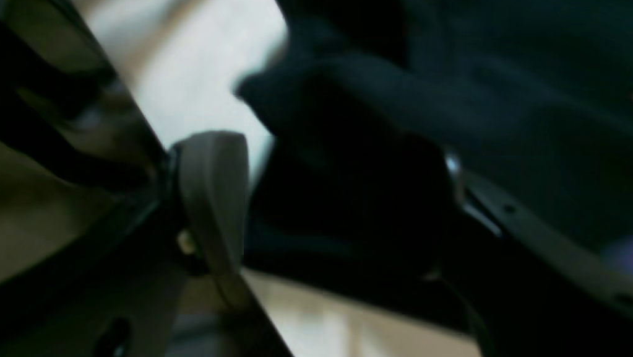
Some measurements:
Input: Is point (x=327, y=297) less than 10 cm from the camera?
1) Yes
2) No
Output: 2
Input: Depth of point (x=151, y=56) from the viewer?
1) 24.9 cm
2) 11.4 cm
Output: 1
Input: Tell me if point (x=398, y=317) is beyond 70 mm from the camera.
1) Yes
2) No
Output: 1
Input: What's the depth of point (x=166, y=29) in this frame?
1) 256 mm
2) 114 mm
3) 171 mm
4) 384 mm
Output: 1
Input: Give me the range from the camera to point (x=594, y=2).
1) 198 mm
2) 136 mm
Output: 1
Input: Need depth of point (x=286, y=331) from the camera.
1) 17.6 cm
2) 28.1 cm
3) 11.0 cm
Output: 1
